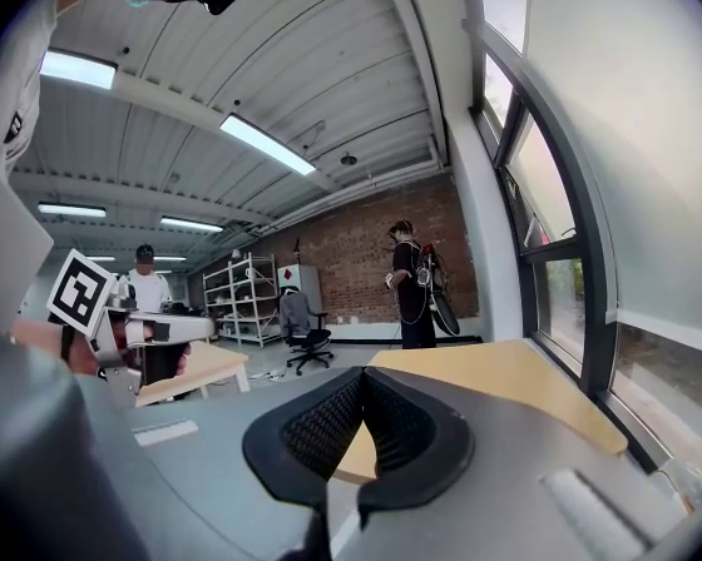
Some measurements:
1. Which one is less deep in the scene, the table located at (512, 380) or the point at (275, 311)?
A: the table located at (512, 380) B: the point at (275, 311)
A
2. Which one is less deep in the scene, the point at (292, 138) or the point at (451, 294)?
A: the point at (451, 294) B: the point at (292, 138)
B
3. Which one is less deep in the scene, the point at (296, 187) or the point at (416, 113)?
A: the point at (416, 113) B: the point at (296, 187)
A
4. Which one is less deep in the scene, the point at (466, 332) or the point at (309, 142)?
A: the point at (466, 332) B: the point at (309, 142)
B
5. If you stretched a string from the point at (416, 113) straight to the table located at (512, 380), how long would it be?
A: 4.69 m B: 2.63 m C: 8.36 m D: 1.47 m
B
